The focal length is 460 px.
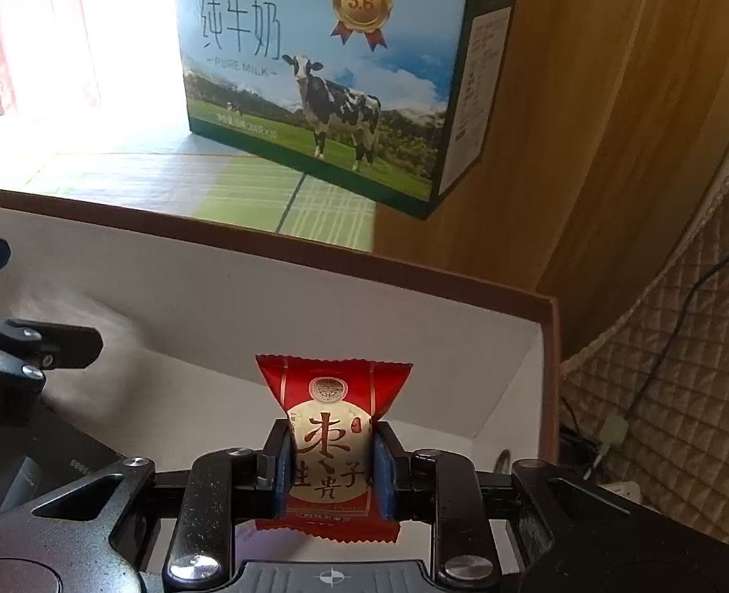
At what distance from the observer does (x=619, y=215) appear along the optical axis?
1.849 ft

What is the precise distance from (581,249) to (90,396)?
61.5 cm

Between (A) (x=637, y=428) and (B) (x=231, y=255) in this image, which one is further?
(A) (x=637, y=428)

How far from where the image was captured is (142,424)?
234 mm

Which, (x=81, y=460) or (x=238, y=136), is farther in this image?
(x=238, y=136)

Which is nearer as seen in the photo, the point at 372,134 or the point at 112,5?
the point at 372,134

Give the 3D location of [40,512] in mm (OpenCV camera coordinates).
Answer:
(-55, 36, 59)

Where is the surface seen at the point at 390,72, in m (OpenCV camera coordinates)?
(0.020, -0.153, 0.295)

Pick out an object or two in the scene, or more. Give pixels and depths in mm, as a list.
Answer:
- red candy packet (330,451): 121 mm

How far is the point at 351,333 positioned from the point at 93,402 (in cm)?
16.5

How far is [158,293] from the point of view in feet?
0.71

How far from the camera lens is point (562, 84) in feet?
1.47

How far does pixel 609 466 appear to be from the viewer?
0.53 metres

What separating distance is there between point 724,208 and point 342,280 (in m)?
0.48

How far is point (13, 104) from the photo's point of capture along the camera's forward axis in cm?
120.5

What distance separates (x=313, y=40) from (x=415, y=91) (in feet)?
0.28

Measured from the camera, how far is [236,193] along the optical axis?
37.9cm

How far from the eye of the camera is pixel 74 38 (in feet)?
3.58
